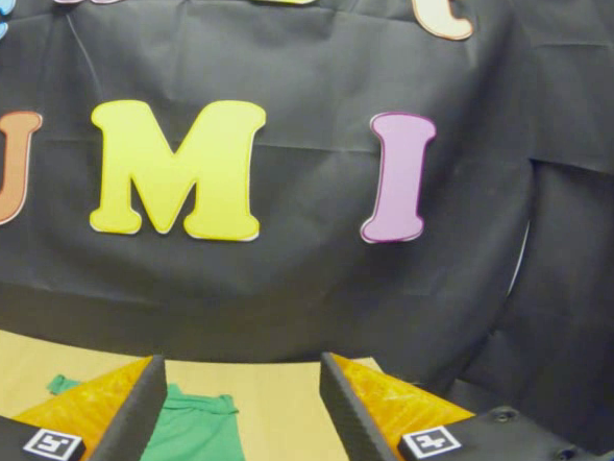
Query: Let me know the depth of the shirt at pixel 193,445. Report lengths in centimetres. Return JSON.
Result: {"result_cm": 43.9}
Query: What's the camera's distance to point 259,235 in centimetres? Return JSON.
Result: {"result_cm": 65.8}
Query: Guess how far point 10,196 is from the lens. Report lengths in centimetres. Return JSON.
Result: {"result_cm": 50.8}
Query: How far back from the lens is point 111,260 in centimetres? Return JSON.
Result: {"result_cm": 59.7}
